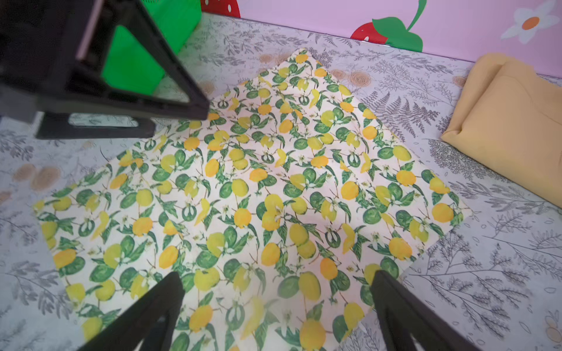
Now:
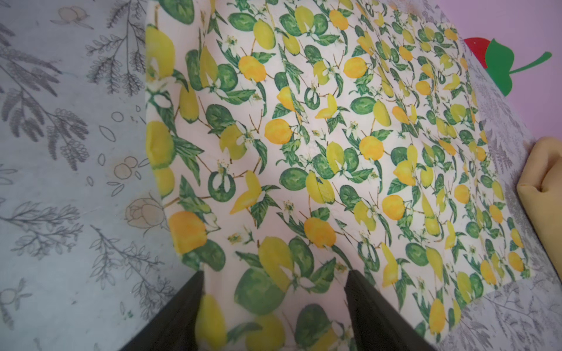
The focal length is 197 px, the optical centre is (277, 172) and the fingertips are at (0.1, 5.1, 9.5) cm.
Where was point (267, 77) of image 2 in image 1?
[153, 223]
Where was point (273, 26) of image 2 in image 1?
[148, 186]
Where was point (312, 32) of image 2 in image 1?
[177, 166]
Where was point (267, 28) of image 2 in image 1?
[145, 191]
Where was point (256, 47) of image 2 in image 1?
[141, 209]
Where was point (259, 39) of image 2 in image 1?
[141, 203]
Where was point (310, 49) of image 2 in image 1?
[180, 178]
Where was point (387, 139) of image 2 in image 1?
[249, 204]
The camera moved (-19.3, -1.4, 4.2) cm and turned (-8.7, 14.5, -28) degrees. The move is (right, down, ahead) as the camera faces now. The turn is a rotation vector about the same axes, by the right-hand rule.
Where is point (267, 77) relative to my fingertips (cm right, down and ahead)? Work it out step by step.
Match in image 1: (153, 223)
Lens distortion: small
With the camera's turn undone = (153, 223) rotated by (8.7, -14.5, 28) degrees = (66, 109)
Shift in x = 66 − 267 = -201 px
Pixels from centre = 66 − 277 = -211 px
Depth = (focal length × move right − pixels from centre × move ahead) / shift = (197 × (-19.3) − (-211) × 4.2) / (-201) = (-3802.1 − (-886.2)) / (-201) = -2915.9 / (-201) = 14.5 cm
Right of the camera ≈ -0.8 cm
Down from the camera ≈ -6.5 cm
From the fingertips = (right, down, depth) − fingertips = (-0.8, -6.5, 14.5) − (0.1, 5.1, 9.5) = (-0.9, -11.6, 5.0) cm
Between the fingers? no
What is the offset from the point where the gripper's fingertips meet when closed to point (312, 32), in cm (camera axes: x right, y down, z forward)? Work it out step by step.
Match in image 1: (177, 166)
Lens distortion: small
With the camera's turn undone = (177, 166) rotated by (8.7, -14.5, 28) degrees = (127, 62)
Shift in x = 127 − 312 = -185 px
Pixels from centre = 127 − 277 = -150 px
Depth = (focal length × move right − pixels from centre × move ahead) / shift = (197 × (-19.3) − (-150) × 4.2) / (-185) = (-3802.1 − (-630)) / (-185) = -3172.1 / (-185) = 17.1 cm
Right of the camera ≈ 3.0 cm
Down from the camera ≈ -11.3 cm
From the fingertips = (right, down, depth) − fingertips = (3.0, -11.3, 17.1) − (0.1, 5.1, 9.5) = (2.9, -16.4, 7.6) cm
Between the fingers? no
